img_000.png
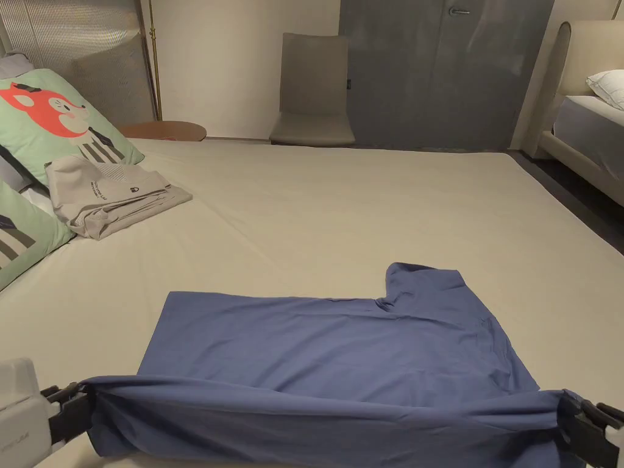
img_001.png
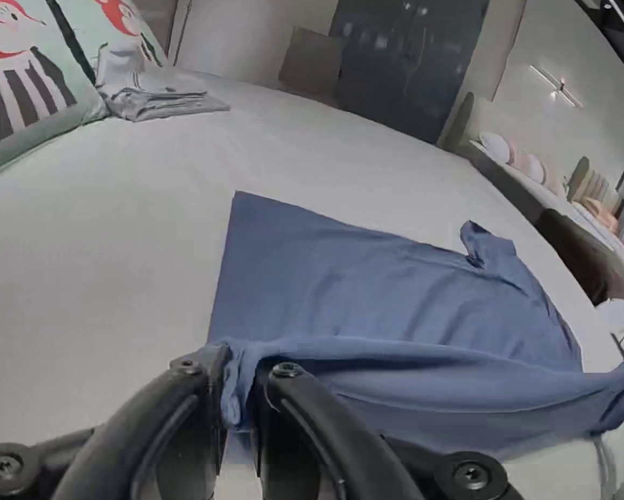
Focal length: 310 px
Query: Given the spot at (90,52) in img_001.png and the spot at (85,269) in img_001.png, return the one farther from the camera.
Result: spot at (90,52) in img_001.png
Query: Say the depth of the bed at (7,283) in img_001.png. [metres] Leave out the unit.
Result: 0.179
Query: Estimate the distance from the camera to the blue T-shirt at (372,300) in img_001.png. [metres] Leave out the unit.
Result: 0.357
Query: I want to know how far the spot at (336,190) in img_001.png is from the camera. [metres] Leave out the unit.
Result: 0.553
